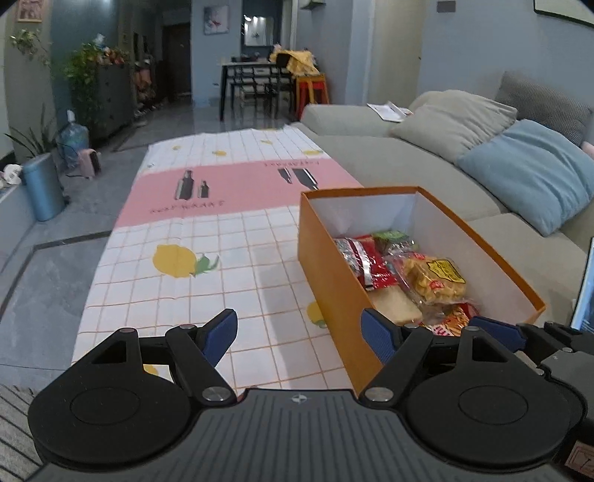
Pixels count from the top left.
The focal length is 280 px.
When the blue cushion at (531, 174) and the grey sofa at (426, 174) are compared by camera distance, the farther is the grey sofa.
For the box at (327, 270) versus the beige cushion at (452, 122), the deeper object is the beige cushion.
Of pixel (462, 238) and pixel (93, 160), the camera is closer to pixel (462, 238).
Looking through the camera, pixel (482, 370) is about 6.0 cm away.
